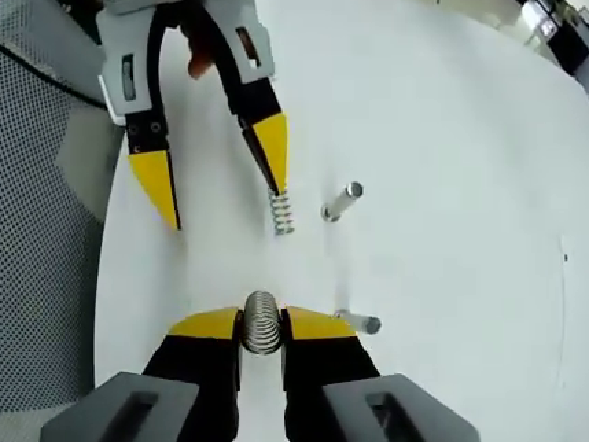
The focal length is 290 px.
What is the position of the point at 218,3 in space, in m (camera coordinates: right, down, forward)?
(-0.038, -0.120, 0.124)

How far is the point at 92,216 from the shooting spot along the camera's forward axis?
0.740 feet

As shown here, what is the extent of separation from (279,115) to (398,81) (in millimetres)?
231

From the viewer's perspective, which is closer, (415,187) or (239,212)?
(239,212)

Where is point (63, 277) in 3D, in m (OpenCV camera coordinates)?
(-0.194, 0.057, 0.190)

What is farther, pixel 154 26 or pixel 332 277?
pixel 332 277

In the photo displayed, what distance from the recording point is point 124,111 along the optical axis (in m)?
0.123

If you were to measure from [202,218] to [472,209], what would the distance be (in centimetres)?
27.7

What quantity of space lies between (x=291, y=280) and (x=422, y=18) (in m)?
0.466

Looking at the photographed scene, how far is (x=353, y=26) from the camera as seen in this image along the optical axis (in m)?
0.328

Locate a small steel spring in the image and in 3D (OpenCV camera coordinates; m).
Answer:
[261,321], at (-0.013, 0.044, 0.120)

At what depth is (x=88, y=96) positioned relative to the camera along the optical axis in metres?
0.200

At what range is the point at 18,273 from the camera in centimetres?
14.2

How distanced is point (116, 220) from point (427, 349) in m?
0.298

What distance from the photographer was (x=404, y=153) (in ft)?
0.915

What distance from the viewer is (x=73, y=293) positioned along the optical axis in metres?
0.200

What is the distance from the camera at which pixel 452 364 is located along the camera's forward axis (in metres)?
0.228

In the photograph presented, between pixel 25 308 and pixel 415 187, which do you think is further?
pixel 415 187
